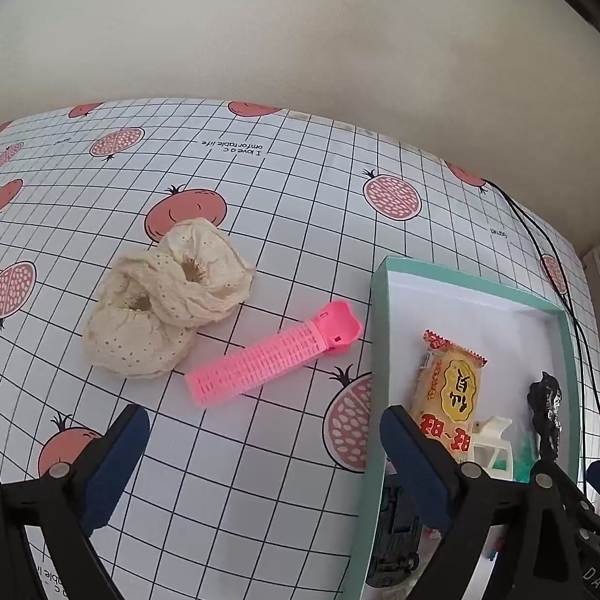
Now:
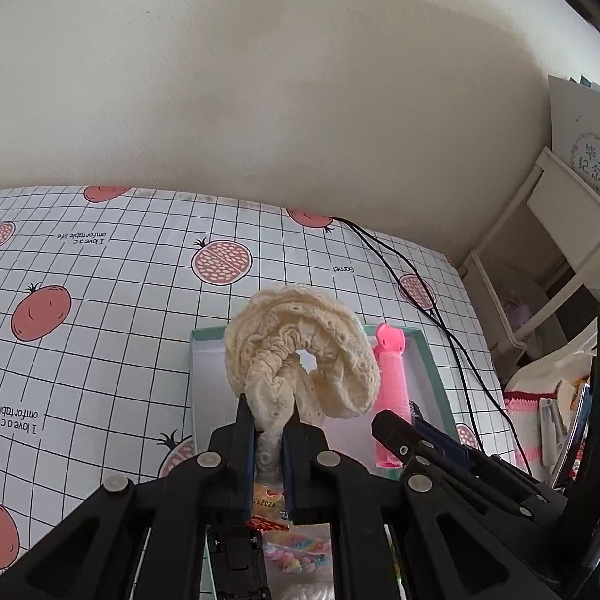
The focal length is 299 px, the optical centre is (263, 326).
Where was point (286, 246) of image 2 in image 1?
[449, 196]
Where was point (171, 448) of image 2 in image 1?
[344, 385]
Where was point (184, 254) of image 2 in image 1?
[354, 180]
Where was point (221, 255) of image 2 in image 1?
[391, 189]
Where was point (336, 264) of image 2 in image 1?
[492, 226]
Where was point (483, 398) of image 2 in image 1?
[592, 397]
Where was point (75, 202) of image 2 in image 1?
[219, 113]
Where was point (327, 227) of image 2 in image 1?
[482, 188]
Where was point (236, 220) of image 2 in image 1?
[400, 159]
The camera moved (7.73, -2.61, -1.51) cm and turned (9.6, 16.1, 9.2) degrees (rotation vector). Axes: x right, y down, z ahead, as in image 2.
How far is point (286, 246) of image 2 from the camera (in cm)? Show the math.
In image 1: (449, 196)
Lens distortion: too large to triangulate
Depth ≈ 35.5 cm
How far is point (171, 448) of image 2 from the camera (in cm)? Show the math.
In image 1: (344, 385)
Lens distortion: too large to triangulate
Depth ≈ 20.4 cm
